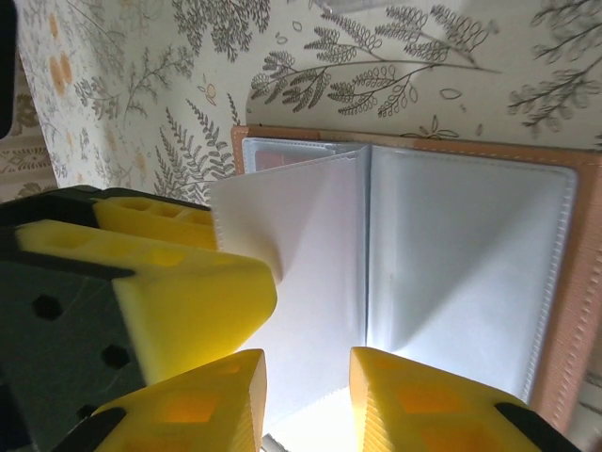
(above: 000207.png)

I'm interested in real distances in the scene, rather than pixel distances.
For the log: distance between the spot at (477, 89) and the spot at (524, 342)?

3.1 in

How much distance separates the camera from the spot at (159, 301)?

3.2 in

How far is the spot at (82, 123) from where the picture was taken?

14.7 in

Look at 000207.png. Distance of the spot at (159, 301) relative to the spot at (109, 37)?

10.7 in

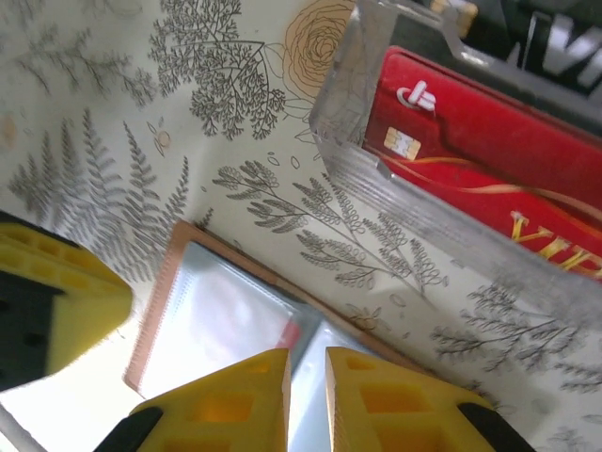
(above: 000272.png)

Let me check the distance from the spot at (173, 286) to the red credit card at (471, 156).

5.7 in

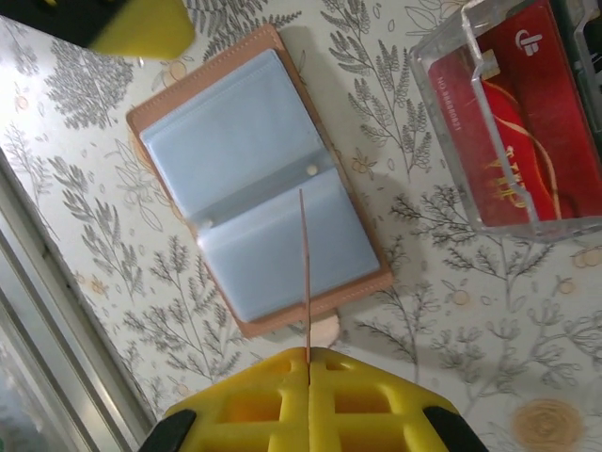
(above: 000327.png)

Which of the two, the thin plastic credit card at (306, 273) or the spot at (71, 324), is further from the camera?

The spot at (71, 324)

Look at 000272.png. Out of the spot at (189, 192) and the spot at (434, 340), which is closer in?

The spot at (434, 340)

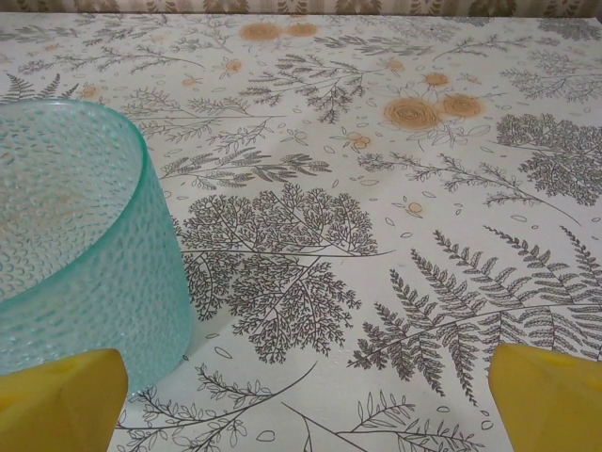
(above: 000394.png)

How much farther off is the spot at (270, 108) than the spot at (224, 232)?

2.8 in

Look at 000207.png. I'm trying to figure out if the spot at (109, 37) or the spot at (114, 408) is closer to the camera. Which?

The spot at (114, 408)

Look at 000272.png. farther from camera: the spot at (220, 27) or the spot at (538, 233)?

The spot at (220, 27)

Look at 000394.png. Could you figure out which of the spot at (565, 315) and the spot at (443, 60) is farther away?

The spot at (443, 60)

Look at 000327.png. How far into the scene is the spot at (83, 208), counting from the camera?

9.8 in

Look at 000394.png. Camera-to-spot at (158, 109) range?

10.9 in

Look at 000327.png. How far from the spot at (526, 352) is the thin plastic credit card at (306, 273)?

5.4 in

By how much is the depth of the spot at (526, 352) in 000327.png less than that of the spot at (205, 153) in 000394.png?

1.4 in

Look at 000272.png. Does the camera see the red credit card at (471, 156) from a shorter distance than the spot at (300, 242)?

Yep

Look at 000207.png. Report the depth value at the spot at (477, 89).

4.2 in

